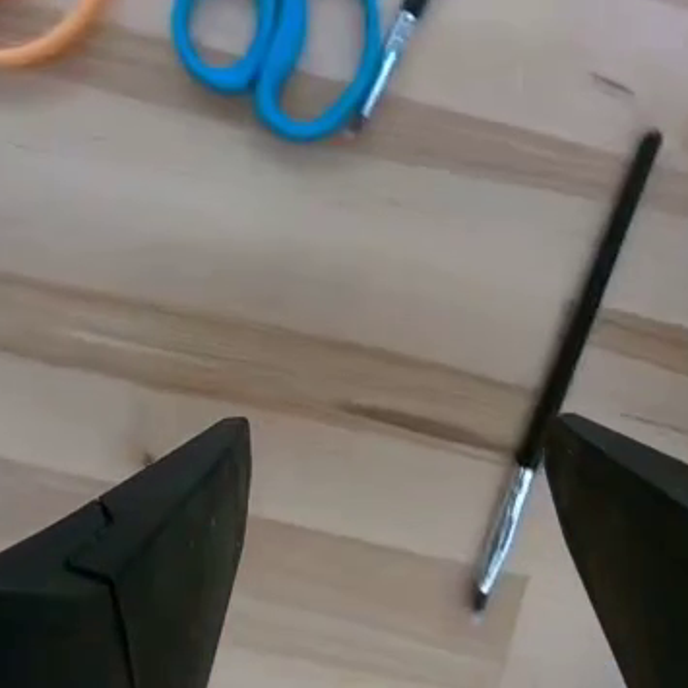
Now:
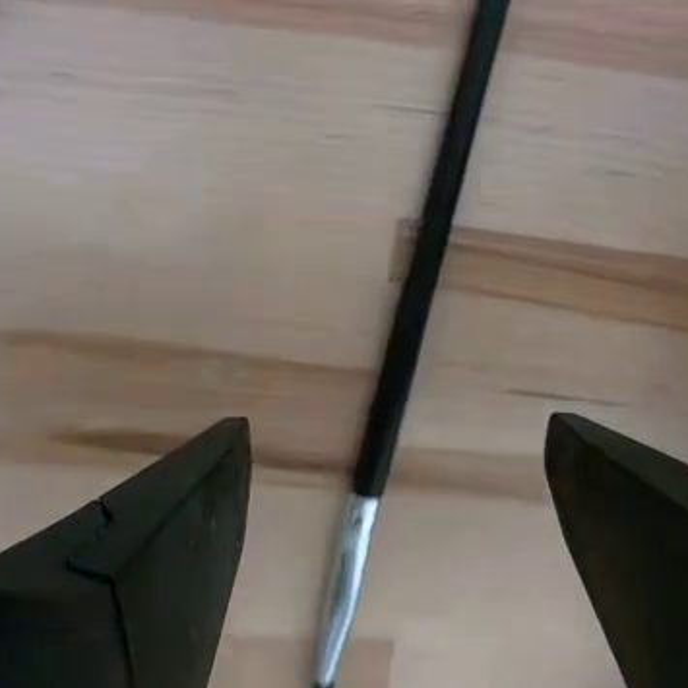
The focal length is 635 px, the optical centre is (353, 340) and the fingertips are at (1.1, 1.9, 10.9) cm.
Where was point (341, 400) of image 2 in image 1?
[517, 407]
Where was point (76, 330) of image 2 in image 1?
[366, 343]
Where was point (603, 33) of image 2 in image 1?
out of view
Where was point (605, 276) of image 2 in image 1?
out of view
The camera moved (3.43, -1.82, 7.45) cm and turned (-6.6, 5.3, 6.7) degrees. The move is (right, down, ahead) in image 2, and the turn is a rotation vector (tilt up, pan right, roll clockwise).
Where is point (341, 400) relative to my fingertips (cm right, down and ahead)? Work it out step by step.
Match in image 1: (517, 407)
Lens distortion: small
With the camera's turn undone = (517, 407) rotated by (6.6, -5.3, -6.7) degrees = (457, 317)
Parallax in x = 457 − 341 = 116 px
Pixels from centre = 457 − 353 = 104 px
Depth = (focal length × move right − pixels from centre × move ahead) ÷ parallax = (635 × 3.43 − 104 × 7.45) ÷ 116 = (2178.05 − 774.8) ÷ 116 = 1403.25 ÷ 116 = 12.1 cm
Right of the camera = (x − centre x) × depth ÷ focal length = (341 − 353) × 12.1 ÷ 635 = -0.2 cm
Down from the camera = (y − centre y) × depth ÷ focal length = (400 − 340) × 12.1 ÷ 635 = 1.1 cm
From the fingertips = (right, down, depth) − fingertips = (-0.2, 1.1, 12.1) − (1.1, 1.9, 10.9) = (-1.3, -0.8, 1.2) cm
Between the fingers? maybe
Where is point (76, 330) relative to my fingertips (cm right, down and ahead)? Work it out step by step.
Match in image 1: (366, 343)
Lens distortion: small
With the camera's turn undone = (366, 343) rotated by (6.6, -5.3, -6.7) degrees = (303, 272)
Parallax in x = 303 − 76 = 227 px
Pixels from centre = 303 − 353 = -50 px
Depth = (focal length × move right − pixels from centre × move ahead) ÷ parallax = (635 × 3.43 − (-50) × 7.45) ÷ 227 = (2178.05 − (-372.5)) ÷ 227 = 2550.55 ÷ 227 = 11.2 cm
Right of the camera = (x − centre x) × depth ÷ focal length = (76 − 353) × 11.2 ÷ 635 = -4.9 cm
Down from the camera = (y − centre y) × depth ÷ focal length = (330 − 340) × 11.2 ÷ 635 = -0.2 cm
From the fingertips = (right, down, depth) − fingertips = (-4.9, -0.2, 11.2) − (1.1, 1.9, 10.9) = (-6.0, -2.1, 0.3) cm
Between the fingers? no
